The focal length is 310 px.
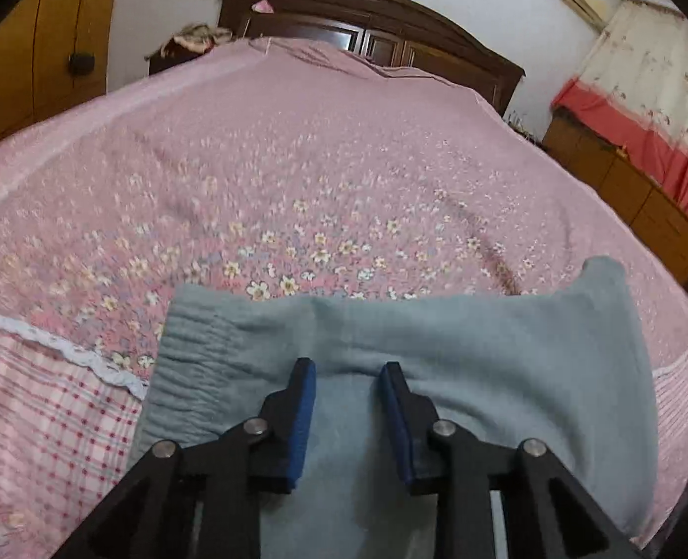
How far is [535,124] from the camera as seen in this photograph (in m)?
2.062

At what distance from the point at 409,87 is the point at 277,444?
1.646m

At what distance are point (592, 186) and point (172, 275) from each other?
8.110ft

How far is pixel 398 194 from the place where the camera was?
0.334m

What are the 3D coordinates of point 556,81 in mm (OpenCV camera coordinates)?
(1859, -1764, 1747)

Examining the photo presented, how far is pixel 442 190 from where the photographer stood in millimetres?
368

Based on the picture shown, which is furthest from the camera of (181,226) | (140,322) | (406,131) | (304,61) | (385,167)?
(304,61)

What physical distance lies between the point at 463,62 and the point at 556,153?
1.083 meters

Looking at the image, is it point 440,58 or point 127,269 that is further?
point 440,58

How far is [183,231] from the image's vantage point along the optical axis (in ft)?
0.737

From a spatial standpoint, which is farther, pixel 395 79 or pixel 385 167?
pixel 395 79

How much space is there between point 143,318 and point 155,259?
0.054 meters

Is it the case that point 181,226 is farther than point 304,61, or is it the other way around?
point 304,61

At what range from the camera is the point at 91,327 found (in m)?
0.148

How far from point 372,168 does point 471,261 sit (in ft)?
0.577

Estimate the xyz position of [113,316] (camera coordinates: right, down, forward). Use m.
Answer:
(-0.152, 0.023, 0.158)

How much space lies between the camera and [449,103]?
4.125 feet

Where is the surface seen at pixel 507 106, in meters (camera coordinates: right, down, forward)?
(1.333, -1.431, 1.943)

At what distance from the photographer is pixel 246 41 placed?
1336 millimetres

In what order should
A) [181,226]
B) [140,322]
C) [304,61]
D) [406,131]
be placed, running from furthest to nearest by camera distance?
1. [304,61]
2. [406,131]
3. [181,226]
4. [140,322]

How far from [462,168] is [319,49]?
1.415 m

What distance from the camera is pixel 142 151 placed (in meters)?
0.317

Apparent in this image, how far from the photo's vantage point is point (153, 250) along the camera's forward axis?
0.204 m
